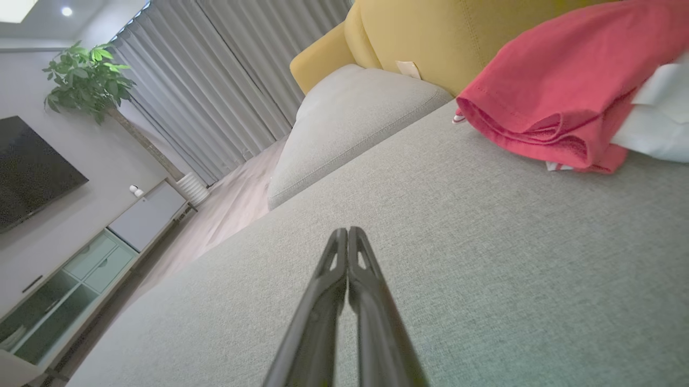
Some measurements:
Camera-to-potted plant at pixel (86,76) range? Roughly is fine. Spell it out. eight feet
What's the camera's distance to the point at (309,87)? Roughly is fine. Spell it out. nine feet
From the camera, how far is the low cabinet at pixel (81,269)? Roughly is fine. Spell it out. six feet
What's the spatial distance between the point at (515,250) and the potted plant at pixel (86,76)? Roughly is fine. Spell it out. twelve feet
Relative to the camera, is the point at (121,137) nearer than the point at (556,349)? nope
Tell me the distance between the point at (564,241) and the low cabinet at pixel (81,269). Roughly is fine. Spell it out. eight feet
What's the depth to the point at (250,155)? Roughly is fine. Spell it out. thirteen feet
